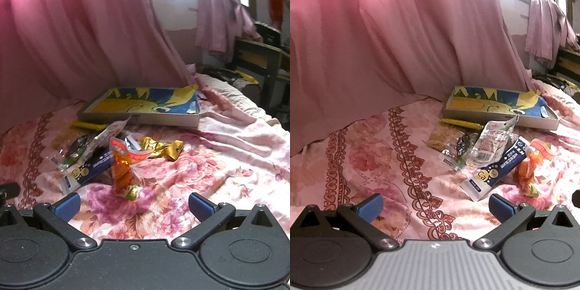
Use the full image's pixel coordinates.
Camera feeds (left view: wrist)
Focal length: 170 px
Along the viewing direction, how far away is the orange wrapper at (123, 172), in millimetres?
289 millimetres

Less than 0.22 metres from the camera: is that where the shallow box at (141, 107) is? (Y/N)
N

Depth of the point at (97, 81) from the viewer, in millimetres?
665 millimetres

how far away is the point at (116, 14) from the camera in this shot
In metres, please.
0.495 metres

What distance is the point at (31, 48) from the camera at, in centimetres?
44.6 centimetres

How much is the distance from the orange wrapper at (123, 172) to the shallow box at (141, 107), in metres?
0.312 metres

